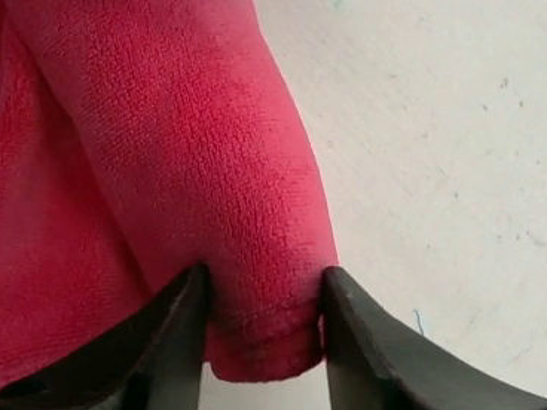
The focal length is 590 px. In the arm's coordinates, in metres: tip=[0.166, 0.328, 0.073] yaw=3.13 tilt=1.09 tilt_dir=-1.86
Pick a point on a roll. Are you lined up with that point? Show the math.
Roll: at (183, 98)
Going straight down, the gripper lands at: (263, 281)
Error right in the image ~ -0.024 m
Error up in the image ~ 0.044 m
Image right, in the arm's axes = (cos(yaw), sin(yaw)) = (cos(3.13), sin(3.13)) = (-1.000, 0.012)
Image up, in the arm's axes = (-sin(yaw), cos(yaw)) = (-0.012, -1.000)
Move = error right * image right + error up * image up = -0.024 * (-1.000, 0.012) + 0.044 * (-0.012, -1.000) = (0.023, -0.044) m
Target = tip + move = (0.166, 0.328) + (0.023, -0.044) = (0.189, 0.284) m
Length of the move = sqrt(0.023**2 + (-0.044)**2) = 0.050 m
Lined up (within 0.02 m)? 0.050 >= 0.02, so no
